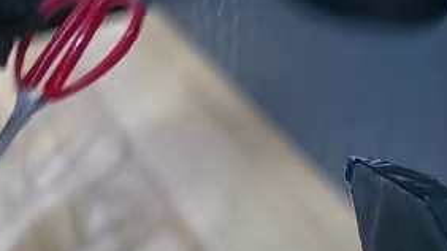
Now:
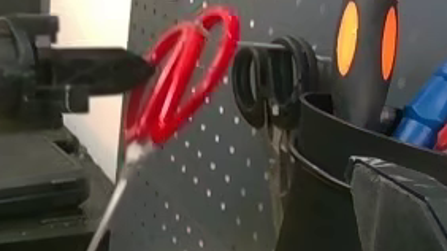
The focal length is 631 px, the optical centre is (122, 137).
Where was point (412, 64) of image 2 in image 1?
out of view
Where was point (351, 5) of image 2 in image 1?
out of view
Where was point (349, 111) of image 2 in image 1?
out of view
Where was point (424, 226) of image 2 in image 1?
on the gripper
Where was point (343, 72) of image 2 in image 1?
out of view
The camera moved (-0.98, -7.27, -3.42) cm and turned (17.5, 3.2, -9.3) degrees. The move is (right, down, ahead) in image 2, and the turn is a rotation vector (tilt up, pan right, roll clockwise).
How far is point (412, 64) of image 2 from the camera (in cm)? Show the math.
Match in image 1: out of view, so can't triangulate
Depth ≈ 31.6 cm
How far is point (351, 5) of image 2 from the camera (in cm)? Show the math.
Match in image 1: out of view, so can't triangulate
Depth ≈ 26.3 cm
